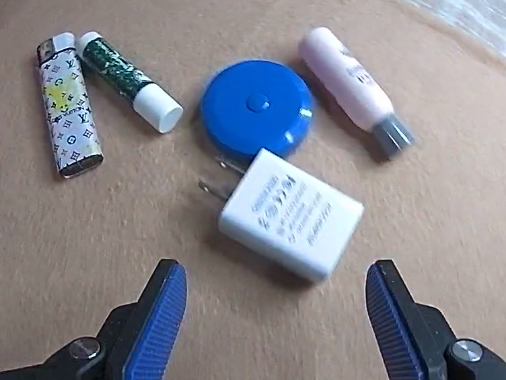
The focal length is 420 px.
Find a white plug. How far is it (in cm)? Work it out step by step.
Location: (281, 211)
Edge pixels: (236, 187), (345, 248)
Size in the image = sqrt((345 - 236)**2 + (248 - 187)**2) = 125 px
Real size ~ 4.8 cm
Depth = focal length * real size / size in the image = 420 * 4.8 / 125 = 16.1 cm
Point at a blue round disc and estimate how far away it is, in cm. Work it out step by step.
Location: (256, 105)
Edge pixels: (201, 117), (312, 102)
Size in the image = sqrt((312 - 201)**2 + (117 - 102)**2) = 112 px
Real size ~ 5.1 cm
Depth = focal length * real size / size in the image = 420 * 5.1 / 112 = 19.1 cm
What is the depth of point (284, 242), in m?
0.153
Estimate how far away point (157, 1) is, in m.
0.227
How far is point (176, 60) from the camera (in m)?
0.210
